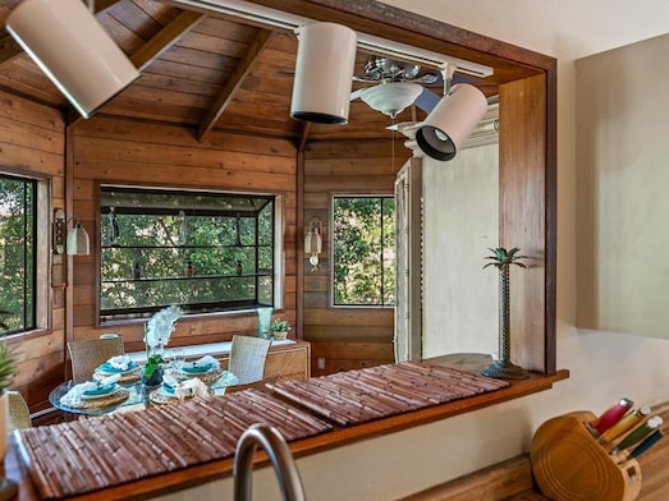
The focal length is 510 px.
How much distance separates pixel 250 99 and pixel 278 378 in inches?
92.6

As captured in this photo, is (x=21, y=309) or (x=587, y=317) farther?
(x=21, y=309)

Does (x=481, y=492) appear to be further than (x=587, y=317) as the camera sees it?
No

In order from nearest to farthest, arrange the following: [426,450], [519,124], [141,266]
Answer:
[426,450] < [519,124] < [141,266]

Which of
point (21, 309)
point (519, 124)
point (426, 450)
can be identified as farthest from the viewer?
point (21, 309)

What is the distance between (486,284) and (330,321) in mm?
3235

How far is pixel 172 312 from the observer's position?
10.1ft

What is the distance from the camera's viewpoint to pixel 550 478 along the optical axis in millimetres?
1318

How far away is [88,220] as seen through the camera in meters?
3.93

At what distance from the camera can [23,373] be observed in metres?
3.40

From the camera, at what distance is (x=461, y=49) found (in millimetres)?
1245

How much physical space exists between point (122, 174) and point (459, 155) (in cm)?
304

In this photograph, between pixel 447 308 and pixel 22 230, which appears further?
pixel 22 230

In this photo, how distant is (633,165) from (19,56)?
312 cm

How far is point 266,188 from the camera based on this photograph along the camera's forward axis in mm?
4792

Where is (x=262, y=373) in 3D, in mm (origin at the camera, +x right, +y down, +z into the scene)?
(-530, 910, 3710)

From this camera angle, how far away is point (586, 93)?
5.03ft

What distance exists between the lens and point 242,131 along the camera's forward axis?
4.64 meters

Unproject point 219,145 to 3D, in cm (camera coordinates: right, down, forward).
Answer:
(-104, -95, 454)

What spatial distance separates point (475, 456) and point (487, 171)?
3.40 ft

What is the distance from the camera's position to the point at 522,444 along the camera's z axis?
141 cm

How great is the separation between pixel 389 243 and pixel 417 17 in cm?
400

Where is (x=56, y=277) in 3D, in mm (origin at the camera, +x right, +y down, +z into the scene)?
(-2077, 206, 3708)
